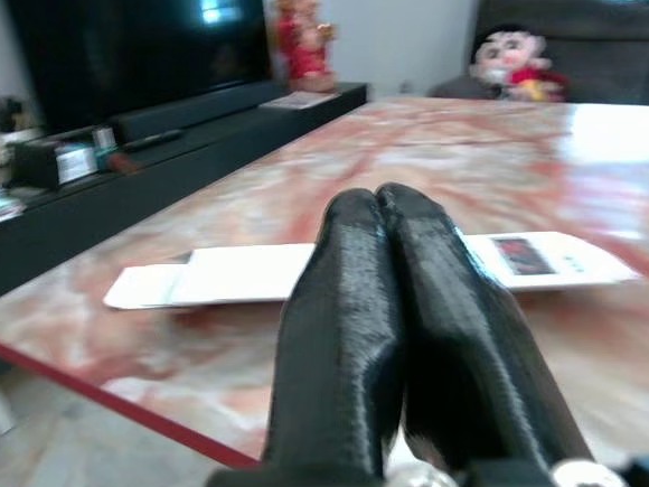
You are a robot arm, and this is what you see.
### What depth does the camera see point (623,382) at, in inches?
Approximately 9.2 in

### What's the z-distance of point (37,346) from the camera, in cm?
Approximately 28.6 cm

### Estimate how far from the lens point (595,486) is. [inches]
Approximately 2.2 in

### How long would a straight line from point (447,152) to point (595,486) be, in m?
Approximately 0.573 m

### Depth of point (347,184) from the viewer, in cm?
Approximately 51.0 cm

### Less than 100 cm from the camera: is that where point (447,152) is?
Yes

